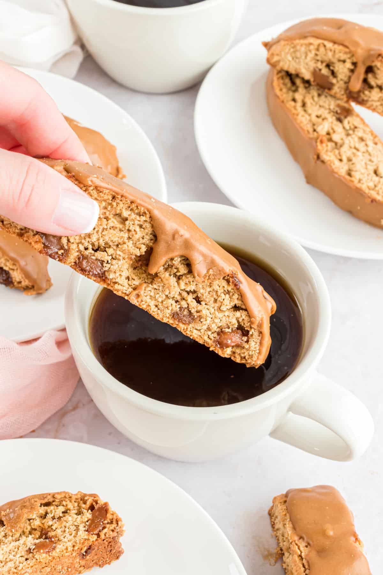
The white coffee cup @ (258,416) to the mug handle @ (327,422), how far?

2.6 cm.

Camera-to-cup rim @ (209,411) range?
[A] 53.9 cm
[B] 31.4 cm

B

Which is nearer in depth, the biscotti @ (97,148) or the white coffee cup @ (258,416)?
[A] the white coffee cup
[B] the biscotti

A

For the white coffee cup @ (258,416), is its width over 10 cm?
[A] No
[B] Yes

A

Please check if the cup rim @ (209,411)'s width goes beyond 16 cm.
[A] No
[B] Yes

A

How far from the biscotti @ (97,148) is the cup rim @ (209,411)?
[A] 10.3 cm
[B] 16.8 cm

B

